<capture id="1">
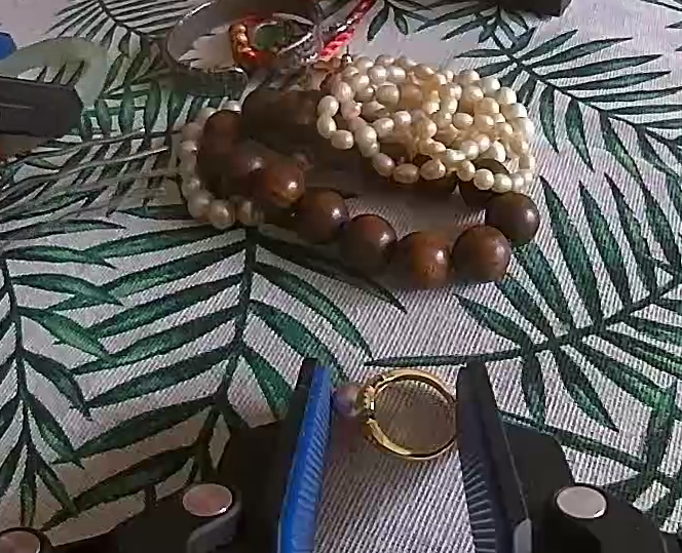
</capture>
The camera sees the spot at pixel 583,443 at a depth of 121 mm.
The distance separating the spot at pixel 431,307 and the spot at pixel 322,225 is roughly 33 mm.
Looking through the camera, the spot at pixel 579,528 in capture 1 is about 72 mm away.
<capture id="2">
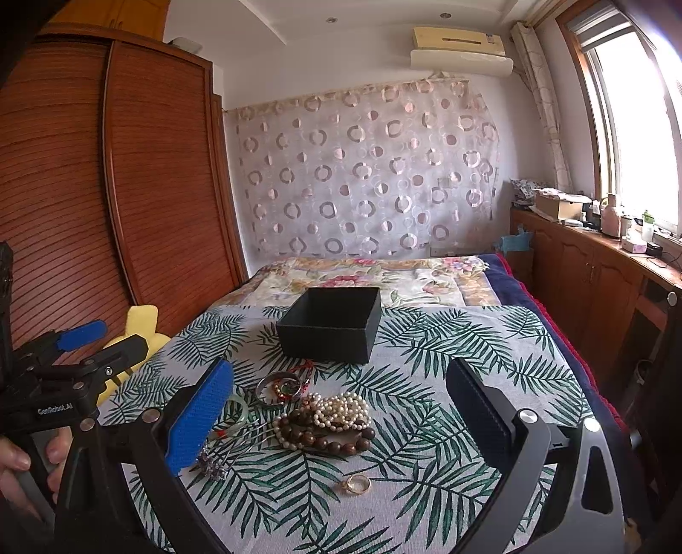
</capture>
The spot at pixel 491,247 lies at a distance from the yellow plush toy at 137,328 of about 2398 mm.
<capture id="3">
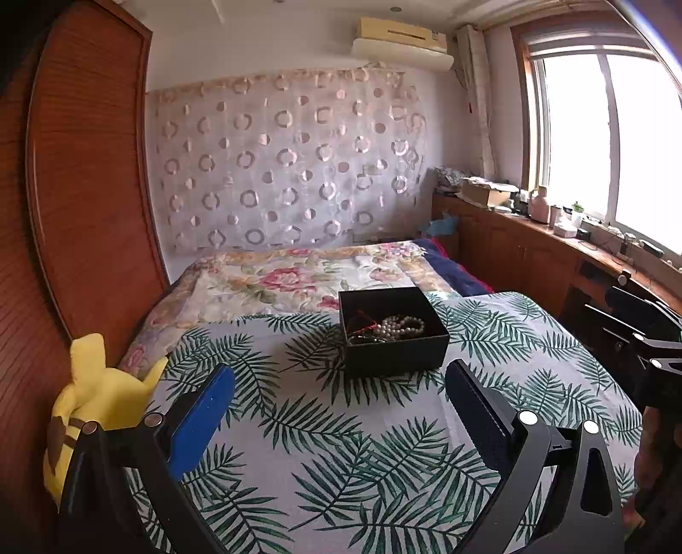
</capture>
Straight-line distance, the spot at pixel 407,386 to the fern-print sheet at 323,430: 115 mm.
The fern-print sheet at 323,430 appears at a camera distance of 249 mm.
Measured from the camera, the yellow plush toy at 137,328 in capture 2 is 565 mm away.
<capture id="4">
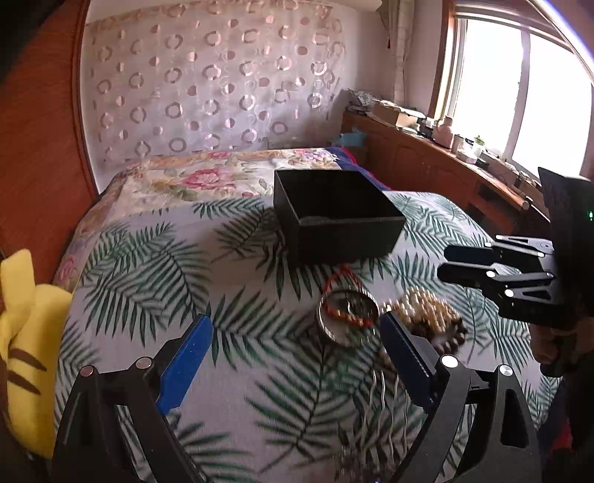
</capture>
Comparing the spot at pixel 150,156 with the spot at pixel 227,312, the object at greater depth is the spot at pixel 150,156.
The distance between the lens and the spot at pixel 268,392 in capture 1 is 138 mm.
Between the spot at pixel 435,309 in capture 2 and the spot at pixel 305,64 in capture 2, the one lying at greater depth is the spot at pixel 305,64 in capture 2.
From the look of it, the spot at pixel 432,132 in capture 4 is 1410 mm from the camera.
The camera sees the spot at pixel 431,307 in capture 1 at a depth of 147 mm.
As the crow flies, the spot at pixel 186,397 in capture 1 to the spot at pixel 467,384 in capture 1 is 64 mm.
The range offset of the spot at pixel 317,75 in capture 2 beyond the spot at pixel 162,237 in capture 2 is 782 mm.
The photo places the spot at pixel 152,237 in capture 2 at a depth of 875 mm.
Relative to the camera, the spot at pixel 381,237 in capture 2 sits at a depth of 2201 mm.
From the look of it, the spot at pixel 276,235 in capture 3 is 2114 mm from the camera.
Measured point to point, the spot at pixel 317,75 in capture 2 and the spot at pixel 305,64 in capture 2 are 182 mm apart.
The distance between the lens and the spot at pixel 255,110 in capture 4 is 1700 mm.
